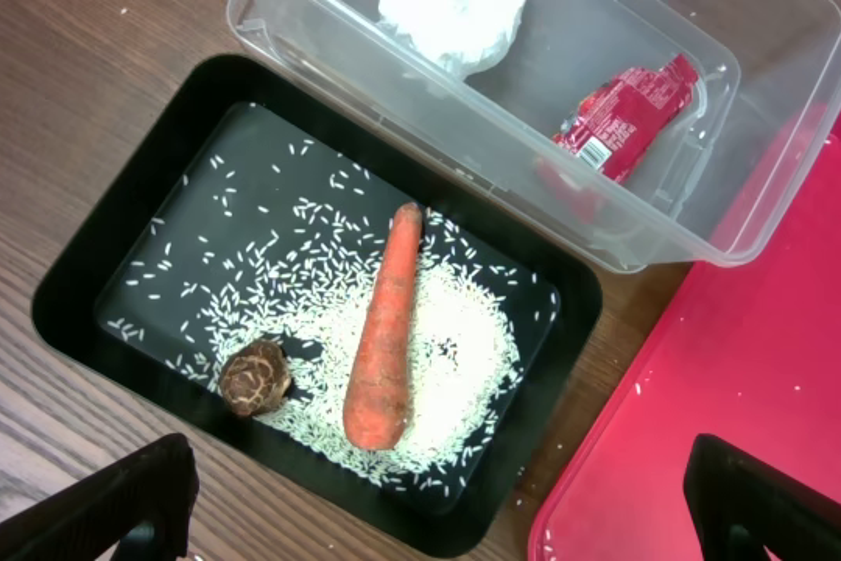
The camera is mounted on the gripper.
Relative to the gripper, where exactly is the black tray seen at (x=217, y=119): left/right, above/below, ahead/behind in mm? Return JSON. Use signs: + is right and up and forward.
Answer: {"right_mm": -140, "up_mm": 26, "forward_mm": 252}
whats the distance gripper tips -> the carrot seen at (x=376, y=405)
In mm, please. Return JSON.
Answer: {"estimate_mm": 187}
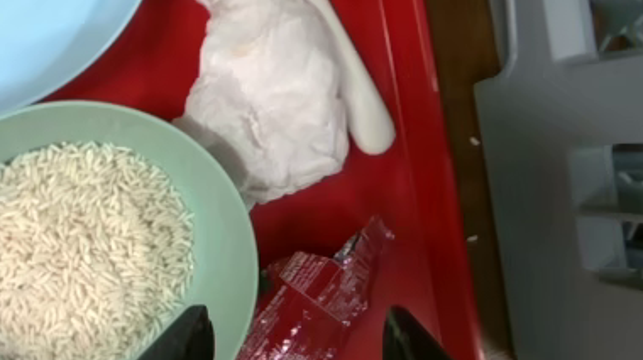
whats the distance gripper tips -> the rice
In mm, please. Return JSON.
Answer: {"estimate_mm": 140}
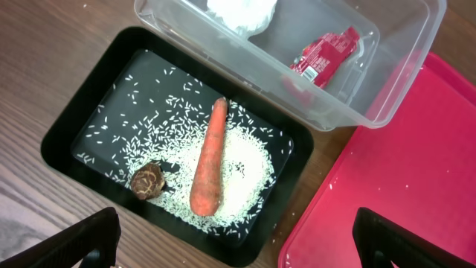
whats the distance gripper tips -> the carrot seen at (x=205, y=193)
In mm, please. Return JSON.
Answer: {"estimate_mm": 187}
